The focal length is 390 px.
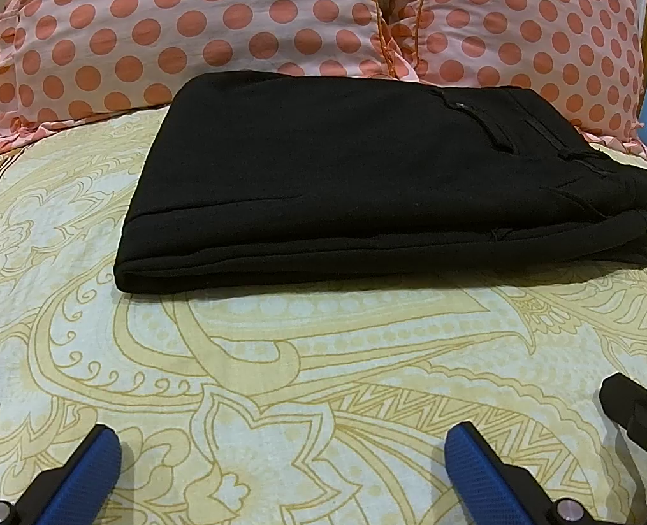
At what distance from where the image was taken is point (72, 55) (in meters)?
0.294

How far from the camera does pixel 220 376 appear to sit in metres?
0.126

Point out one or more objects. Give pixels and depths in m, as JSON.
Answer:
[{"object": "black fabric pants", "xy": [382, 192], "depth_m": 0.166}]

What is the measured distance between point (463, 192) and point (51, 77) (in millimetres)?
398

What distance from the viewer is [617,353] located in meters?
0.146

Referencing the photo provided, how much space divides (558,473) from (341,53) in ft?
1.301

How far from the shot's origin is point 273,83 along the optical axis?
28.8 cm

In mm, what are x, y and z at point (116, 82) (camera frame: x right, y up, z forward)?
(-198, 190, 326)

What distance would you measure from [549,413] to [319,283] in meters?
0.107

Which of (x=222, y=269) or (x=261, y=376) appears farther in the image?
(x=222, y=269)

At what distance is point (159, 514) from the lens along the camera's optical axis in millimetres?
87

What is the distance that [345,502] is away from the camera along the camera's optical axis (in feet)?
0.316

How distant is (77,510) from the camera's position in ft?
0.213

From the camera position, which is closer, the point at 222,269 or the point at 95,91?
the point at 222,269

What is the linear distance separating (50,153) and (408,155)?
0.300 meters

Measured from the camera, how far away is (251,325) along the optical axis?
0.473ft

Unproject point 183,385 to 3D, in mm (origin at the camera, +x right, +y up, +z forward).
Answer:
(-47, -41, 122)

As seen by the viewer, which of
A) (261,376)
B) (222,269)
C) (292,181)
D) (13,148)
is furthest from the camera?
(13,148)
